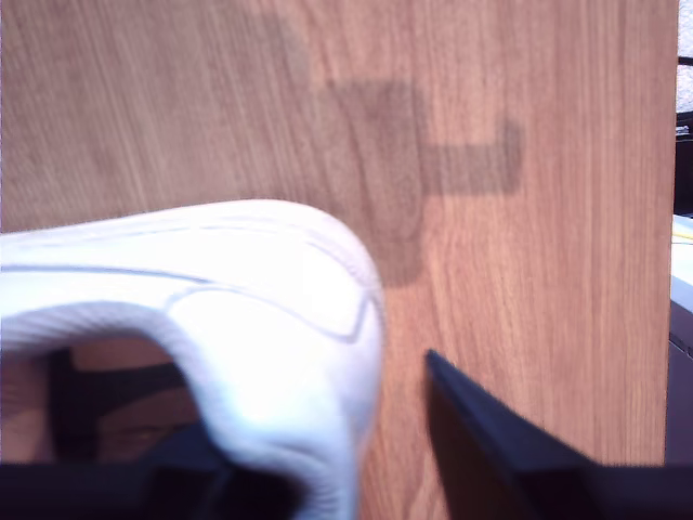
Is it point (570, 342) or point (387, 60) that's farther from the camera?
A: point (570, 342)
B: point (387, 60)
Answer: A
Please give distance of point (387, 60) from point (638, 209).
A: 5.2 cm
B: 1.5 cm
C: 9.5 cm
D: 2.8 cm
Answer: C
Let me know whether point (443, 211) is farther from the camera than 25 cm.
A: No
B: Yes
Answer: A
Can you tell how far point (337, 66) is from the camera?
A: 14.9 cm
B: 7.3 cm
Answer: A
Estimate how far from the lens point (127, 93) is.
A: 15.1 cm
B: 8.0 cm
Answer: A
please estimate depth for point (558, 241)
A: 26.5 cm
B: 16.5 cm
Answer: B
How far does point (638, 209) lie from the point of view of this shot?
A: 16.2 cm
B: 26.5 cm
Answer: A
